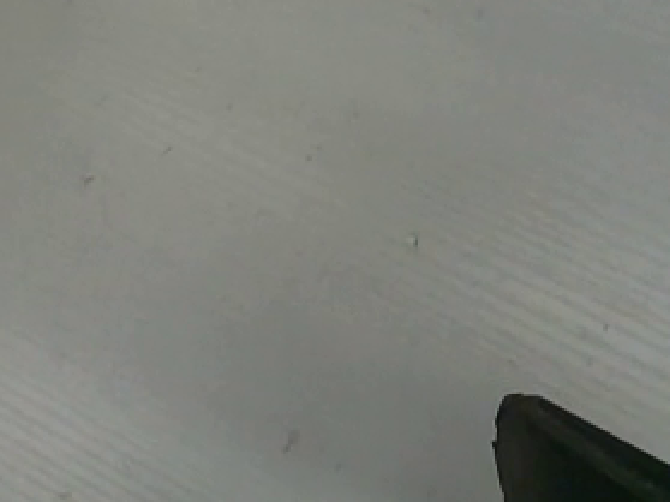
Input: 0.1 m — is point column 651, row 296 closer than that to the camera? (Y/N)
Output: N
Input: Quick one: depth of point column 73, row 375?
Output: about 0.275 m
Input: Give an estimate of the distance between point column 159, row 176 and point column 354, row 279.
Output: about 0.066 m
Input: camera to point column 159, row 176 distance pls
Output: about 0.278 m
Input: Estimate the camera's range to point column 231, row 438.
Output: about 0.264 m
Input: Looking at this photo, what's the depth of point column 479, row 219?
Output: about 0.259 m
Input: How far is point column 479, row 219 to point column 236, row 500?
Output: about 0.102 m
